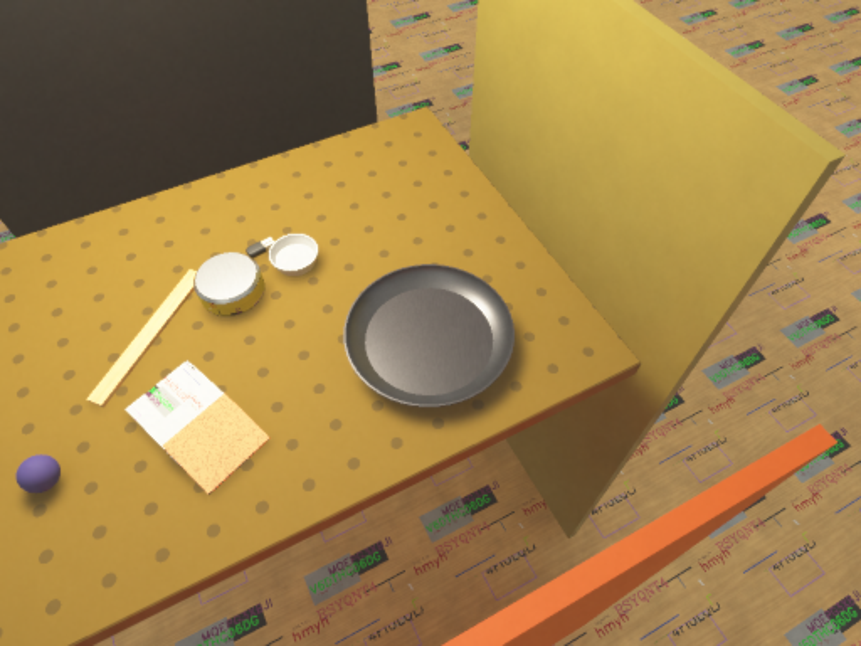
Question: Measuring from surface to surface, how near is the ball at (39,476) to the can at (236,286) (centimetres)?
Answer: about 23.8 centimetres

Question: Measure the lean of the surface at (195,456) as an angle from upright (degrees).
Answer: about 78 degrees

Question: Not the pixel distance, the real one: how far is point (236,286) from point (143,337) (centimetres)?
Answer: about 13.0 centimetres

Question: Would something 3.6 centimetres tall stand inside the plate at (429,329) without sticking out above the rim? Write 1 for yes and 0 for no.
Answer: 0

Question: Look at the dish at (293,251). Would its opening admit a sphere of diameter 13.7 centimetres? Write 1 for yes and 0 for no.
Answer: 0

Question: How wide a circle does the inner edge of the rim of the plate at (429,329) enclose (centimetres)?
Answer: about 20.4 centimetres

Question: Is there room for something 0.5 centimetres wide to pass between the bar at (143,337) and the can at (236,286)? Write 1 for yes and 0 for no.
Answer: 1

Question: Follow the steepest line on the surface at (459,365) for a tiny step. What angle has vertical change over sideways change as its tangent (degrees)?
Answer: about 0 degrees

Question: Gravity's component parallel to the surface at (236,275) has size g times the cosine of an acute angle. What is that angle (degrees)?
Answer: about 90 degrees

